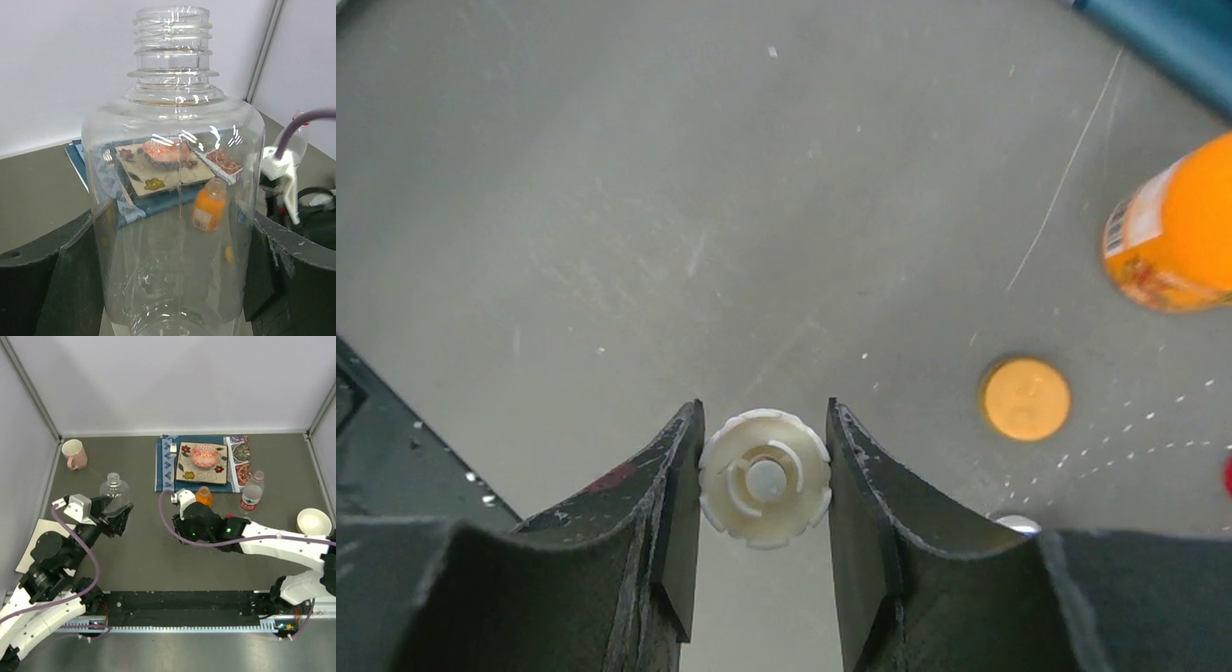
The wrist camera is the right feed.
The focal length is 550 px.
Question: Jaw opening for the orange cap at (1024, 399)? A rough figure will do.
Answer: 4 cm

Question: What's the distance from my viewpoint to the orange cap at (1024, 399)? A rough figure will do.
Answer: The camera is 26 cm from the orange cap at (1024, 399).

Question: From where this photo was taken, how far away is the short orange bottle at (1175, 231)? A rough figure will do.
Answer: I'd estimate 20 cm.

